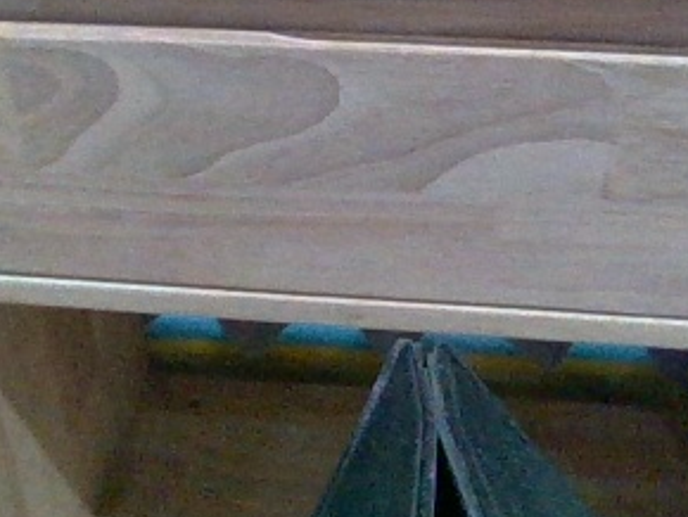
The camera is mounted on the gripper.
In this image, the depth of the point at <195, 167> is roughly 0.411 metres.
The distance between the lens and the point at <36, 129> is 0.406 metres.
The distance from the camera to the point at <497, 470> is 0.080 metres.
From the viewpoint of this photo, the point at <596, 228> is 0.413 metres away.
A string stretched from the point at <563, 309> to the point at <546, 247> would measure 0.037 metres.
Comparing the point at <96, 503> and the point at <563, 309>, the more distant object is the point at <96, 503>.
